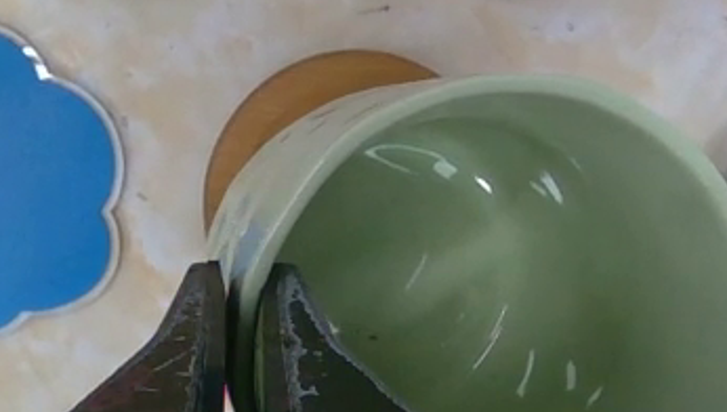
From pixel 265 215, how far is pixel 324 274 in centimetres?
6.2

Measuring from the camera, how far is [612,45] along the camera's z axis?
291 mm

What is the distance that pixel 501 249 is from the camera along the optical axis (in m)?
0.193

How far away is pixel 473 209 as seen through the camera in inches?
7.61

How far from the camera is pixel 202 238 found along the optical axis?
0.875 feet

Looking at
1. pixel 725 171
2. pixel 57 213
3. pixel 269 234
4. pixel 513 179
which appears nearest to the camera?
pixel 269 234

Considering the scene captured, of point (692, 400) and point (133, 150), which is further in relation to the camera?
point (133, 150)

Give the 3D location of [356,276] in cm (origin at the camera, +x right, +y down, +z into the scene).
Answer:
(-0.2, 1.5, 19.7)

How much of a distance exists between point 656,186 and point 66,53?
0.551 ft

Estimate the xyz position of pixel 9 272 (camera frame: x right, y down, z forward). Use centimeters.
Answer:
(-10.1, 1.9, 25.2)

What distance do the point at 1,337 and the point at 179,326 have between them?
0.166 metres

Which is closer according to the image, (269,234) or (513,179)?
(269,234)

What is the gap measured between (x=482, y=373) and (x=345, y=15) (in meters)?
0.122

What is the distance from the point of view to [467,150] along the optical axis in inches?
7.37

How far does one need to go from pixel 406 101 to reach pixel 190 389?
0.058 m

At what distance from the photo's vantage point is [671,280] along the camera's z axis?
0.543 feet

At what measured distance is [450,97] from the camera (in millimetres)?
135

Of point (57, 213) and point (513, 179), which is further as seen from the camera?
point (57, 213)

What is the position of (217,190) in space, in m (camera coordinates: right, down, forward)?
(-0.043, -0.005, 0.263)

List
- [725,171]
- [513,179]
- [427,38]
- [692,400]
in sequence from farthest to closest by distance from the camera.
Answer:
[725,171], [427,38], [513,179], [692,400]

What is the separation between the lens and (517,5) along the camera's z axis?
0.925ft

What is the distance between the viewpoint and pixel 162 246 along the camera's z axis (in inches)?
10.40
